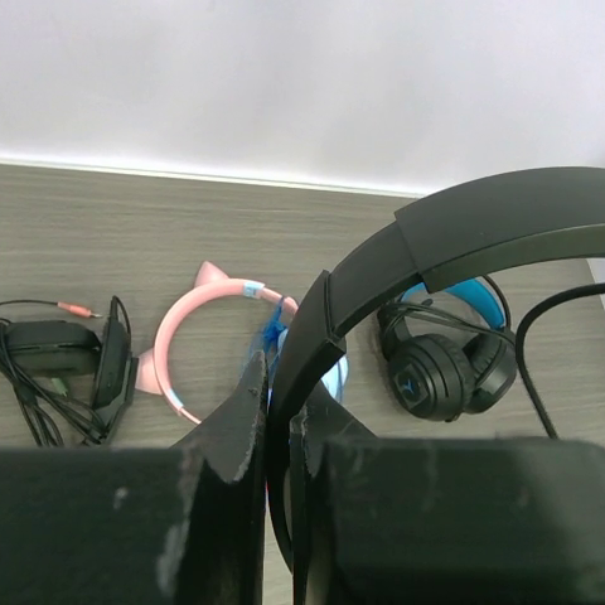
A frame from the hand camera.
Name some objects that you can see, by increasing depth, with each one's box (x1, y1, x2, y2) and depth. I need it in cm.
1. black headphones: [377, 280, 517, 421], 53.1 cm
2. pink cat ear headphones: [136, 261, 297, 424], 56.2 cm

